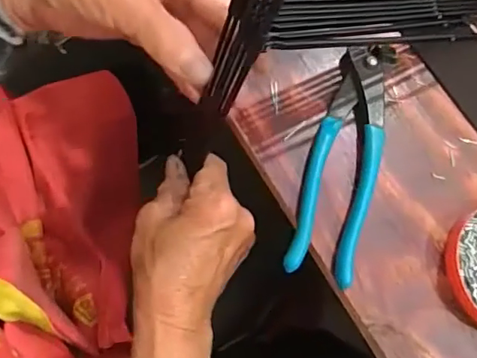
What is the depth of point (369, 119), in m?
0.328
